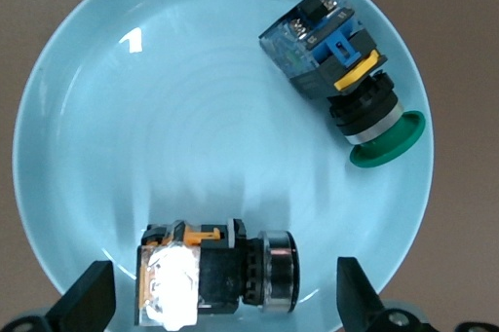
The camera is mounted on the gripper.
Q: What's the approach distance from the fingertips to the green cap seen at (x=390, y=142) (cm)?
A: 0.8cm
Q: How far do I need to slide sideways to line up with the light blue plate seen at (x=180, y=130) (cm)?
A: left 2.3cm
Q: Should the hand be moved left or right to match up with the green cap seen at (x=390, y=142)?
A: right
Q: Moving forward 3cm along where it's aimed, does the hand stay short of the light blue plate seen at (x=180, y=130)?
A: no
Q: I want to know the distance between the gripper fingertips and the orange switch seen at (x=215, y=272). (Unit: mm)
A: 14mm
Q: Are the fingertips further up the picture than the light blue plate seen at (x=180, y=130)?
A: no
